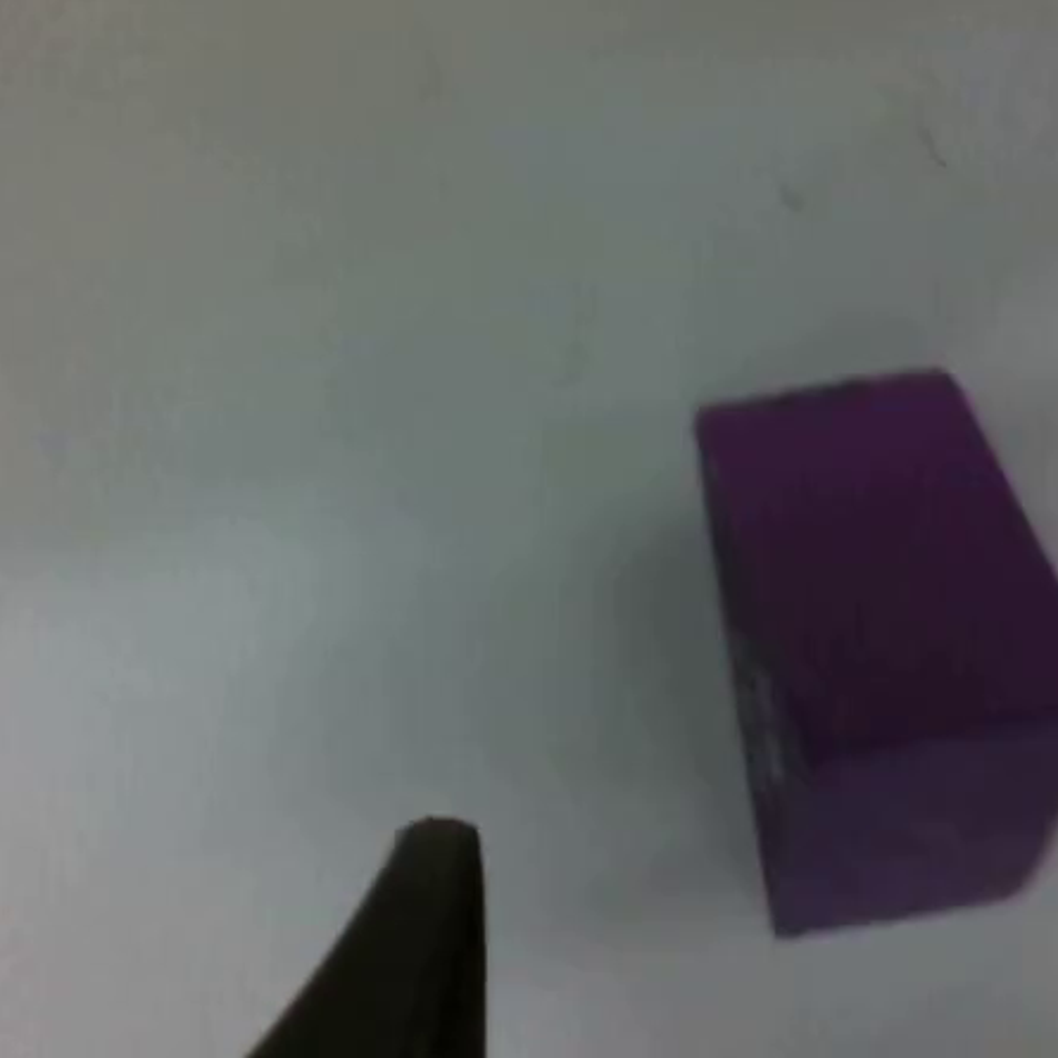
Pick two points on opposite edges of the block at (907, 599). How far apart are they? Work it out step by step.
Physical span ≈ 5.9 cm
Opposite edges: (871, 376), (957, 906)
Span in pixels = √((957 − 871)² + (906 − 376)²) = 537 px
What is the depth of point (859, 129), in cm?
15.8
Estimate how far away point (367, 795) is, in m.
0.16
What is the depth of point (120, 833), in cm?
15.6
